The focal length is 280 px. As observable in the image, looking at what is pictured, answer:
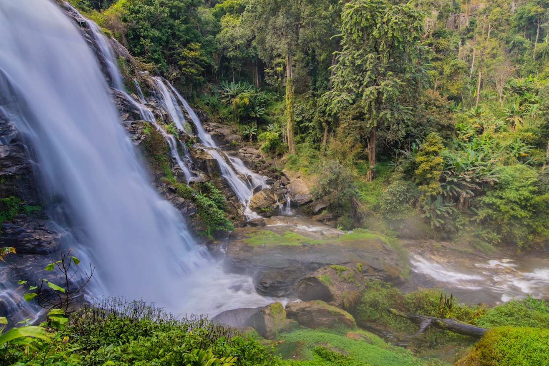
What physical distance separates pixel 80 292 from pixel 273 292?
5.52 meters

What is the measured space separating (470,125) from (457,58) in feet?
29.9

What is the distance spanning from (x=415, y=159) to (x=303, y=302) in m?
10.2

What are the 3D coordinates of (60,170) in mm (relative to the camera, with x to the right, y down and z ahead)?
(-6877, -389, 9497)

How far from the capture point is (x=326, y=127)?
62.2 feet

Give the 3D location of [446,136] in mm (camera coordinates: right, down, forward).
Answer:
(10893, -2963, 17472)

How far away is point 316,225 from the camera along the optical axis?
14942 mm

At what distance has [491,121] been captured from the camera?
19.2 m

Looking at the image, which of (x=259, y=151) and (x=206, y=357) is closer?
(x=206, y=357)

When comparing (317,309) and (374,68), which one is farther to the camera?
(374,68)

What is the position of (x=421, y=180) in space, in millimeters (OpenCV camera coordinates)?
(7653, -113, 14302)

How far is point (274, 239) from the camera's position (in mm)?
12449

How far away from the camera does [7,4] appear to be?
39.4ft

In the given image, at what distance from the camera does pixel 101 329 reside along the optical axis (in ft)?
16.0

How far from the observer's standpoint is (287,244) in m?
11.8

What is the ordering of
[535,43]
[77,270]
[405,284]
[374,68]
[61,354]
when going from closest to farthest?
[61,354] < [77,270] < [405,284] < [374,68] < [535,43]

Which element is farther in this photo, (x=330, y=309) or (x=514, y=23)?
(x=514, y=23)

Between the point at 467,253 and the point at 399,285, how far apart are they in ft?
17.1

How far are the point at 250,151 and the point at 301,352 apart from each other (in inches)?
641

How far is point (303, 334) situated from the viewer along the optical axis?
6.81 m

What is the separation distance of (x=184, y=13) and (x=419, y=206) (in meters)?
22.0

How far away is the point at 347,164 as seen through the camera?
1754 cm

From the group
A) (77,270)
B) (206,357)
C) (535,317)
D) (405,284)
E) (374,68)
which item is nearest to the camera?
(206,357)
